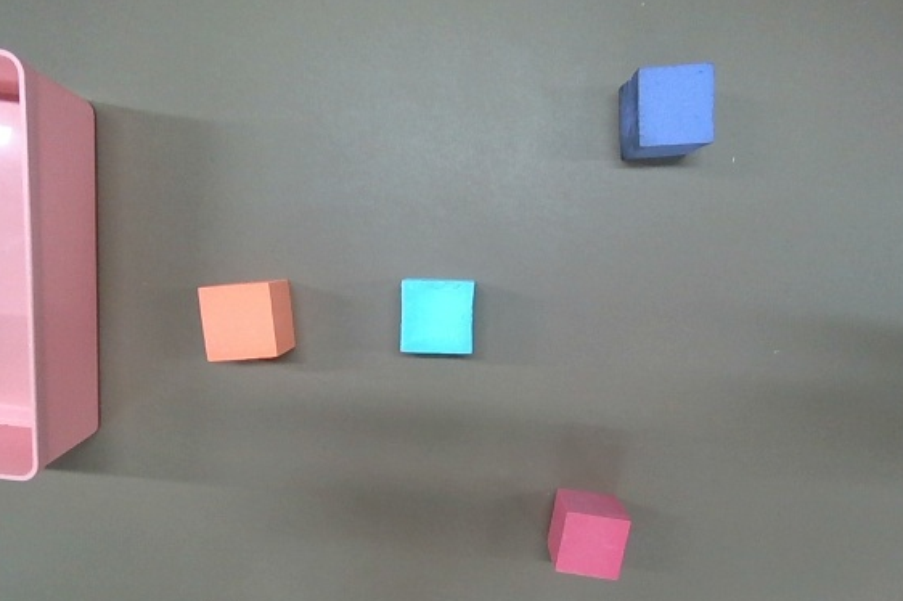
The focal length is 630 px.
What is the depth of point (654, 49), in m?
0.53
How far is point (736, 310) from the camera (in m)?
0.57
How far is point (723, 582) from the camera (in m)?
0.63
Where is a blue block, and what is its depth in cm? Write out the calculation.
Location: (667, 105)
Endpoints: (621, 111), (712, 111)
Size in pixels = 712 − 621 = 91 px
Real size ≈ 7.3 cm
Depth = focal length × real size ÷ size in pixels = 630 × 7.3 ÷ 91 = 50.5 cm
